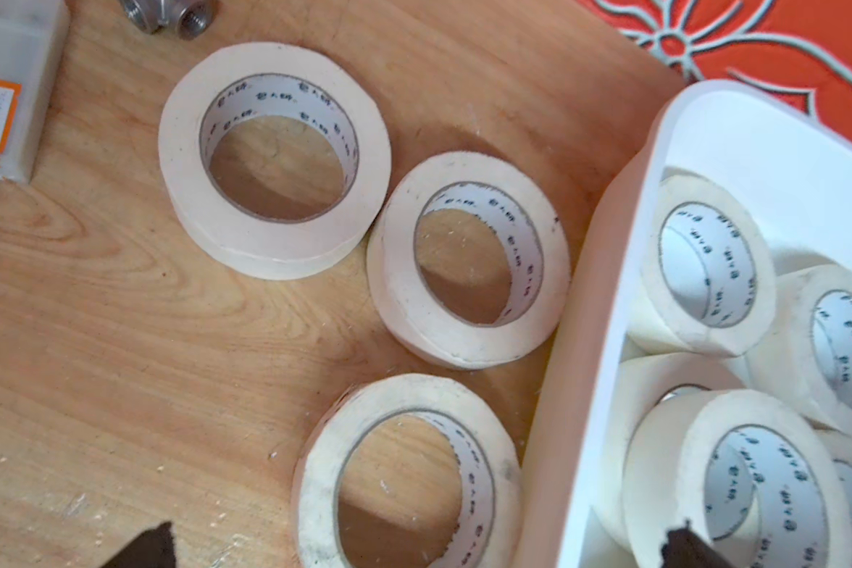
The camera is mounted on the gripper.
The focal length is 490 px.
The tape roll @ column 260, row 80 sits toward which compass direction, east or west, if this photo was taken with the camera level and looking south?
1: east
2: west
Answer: 1
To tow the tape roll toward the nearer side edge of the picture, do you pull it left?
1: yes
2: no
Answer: 1
